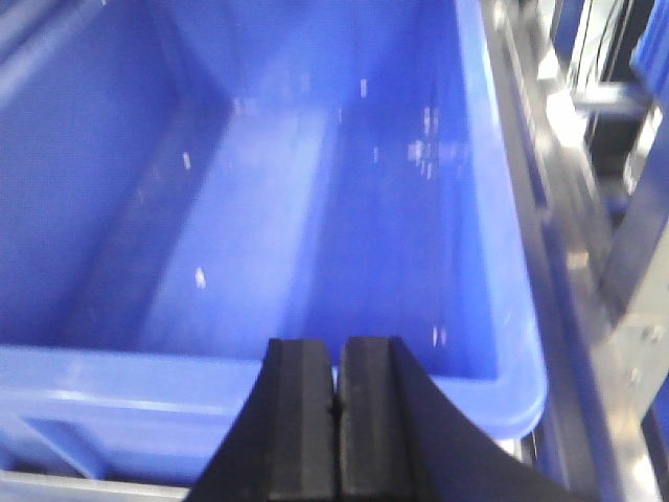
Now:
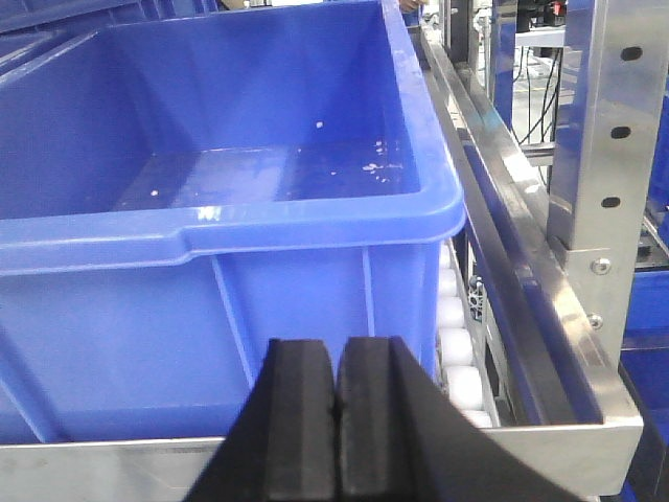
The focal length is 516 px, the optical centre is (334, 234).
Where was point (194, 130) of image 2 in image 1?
[228, 78]
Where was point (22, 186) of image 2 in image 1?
[53, 180]
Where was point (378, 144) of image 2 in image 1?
[427, 112]
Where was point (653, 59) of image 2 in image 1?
out of view
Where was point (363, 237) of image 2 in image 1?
hidden
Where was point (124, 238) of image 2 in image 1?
[181, 409]
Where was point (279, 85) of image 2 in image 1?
[324, 39]
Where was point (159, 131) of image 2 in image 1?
[190, 76]
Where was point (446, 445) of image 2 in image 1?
on the gripper
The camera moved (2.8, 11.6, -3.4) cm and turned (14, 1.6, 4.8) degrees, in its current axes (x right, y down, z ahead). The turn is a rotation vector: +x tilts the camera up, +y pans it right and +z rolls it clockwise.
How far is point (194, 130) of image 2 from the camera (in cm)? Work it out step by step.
Match in image 1: (228, 78)
Lens distortion: small
Without the rotation = (228, 78) rotated by (-14, -1.6, -4.8) degrees = (210, 217)
Disparity in y = 217 - 130 = 87 px
Pixels from centre = 217 - 234 = -17 px
Depth = (focal length × move down - pixels from centre × move ahead) / disparity = (516 × 11.6 - (-17) × (-3.4)) / 87 = (5985.6 - 57.8) / 87 = 5927.8 / 87 = 68.1 cm
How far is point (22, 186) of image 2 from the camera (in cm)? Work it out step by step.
Match in image 1: (53, 180)
Lens distortion: small
Without the rotation = (53, 180) rotated by (-14, -1.6, -4.8) degrees = (33, 332)
Disparity in y = 332 - 186 = 146 px
Pixels from centre = 332 - 234 = 98 px
Depth = (focal length × move down - pixels from centre × move ahead) / disparity = (516 × 11.6 - 98 × (-3.4)) / 146 = (5985.6 - (-333.2)) / 146 = 6318.8 / 146 = 43.3 cm
